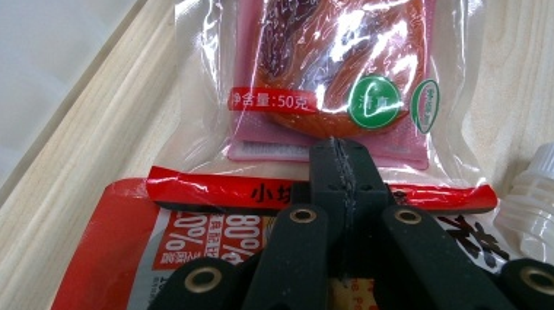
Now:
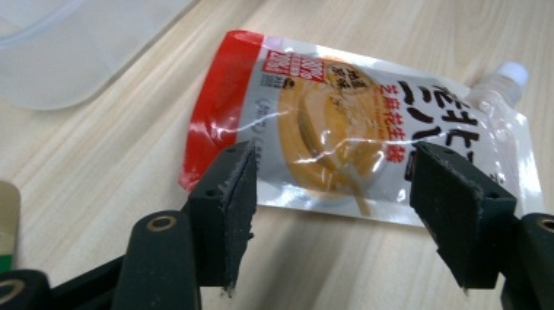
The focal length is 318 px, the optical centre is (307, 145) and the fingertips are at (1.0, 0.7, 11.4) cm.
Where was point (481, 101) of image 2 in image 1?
[523, 233]
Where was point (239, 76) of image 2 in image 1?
[111, 292]
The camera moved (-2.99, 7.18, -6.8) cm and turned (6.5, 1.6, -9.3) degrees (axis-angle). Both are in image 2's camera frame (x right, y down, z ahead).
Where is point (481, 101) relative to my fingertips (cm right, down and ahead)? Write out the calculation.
Match in image 1: (523, 233)
Lens distortion: small
Corrected for the turn = (523, 233) rotated by (-6.5, -1.6, 9.3) degrees = (499, 306)
Shift in y = 306 - 101 = 205 px
Pixels from centre = 306 - 145 = 161 px
Depth = (focal length * move down - pixels from centre * move ahead) / shift = (318 * 7.18 - 161 * (-6.8)) / 205 = (2283.24 - (-1094.8)) / 205 = 3378.04 / 205 = 16.5 cm
Right of the camera = (x - centre x) * depth / focal length = (481 - 307) * 16.5 / 318 = 9.0 cm
Down from the camera = (y - centre y) * depth / focal length = (101 - 145) * 16.5 / 318 = -2.3 cm
From the fingertips = (right, down, depth) - fingertips = (9.0, -2.3, 16.5) - (1.0, 0.7, 11.4) = (8.0, -3.0, 5.1) cm
Between the fingers? no
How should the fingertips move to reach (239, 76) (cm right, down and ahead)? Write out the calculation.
Match in image 1: (111, 292)
Lens distortion: small
Corrected for the turn = (111, 292) rotated by (-6.5, -1.6, 9.3) degrees = (61, 304)
Shift in y = 304 - 76 = 228 px
Pixels from centre = 304 - 145 = 159 px
Depth = (focal length * move down - pixels from centre * move ahead) / shift = (318 * 7.18 - 159 * (-6.8)) / 228 = (2283.24 - (-1081.2)) / 228 = 3364.44 / 228 = 14.8 cm
Right of the camera = (x - centre x) * depth / focal length = (239 - 307) * 14.8 / 318 = -3.2 cm
Down from the camera = (y - centre y) * depth / focal length = (76 - 145) * 14.8 / 318 = -3.2 cm
From the fingertips = (right, down, depth) - fingertips = (-3.2, -3.2, 14.8) - (1.0, 0.7, 11.4) = (-4.2, -3.9, 3.4) cm
Between the fingers? no
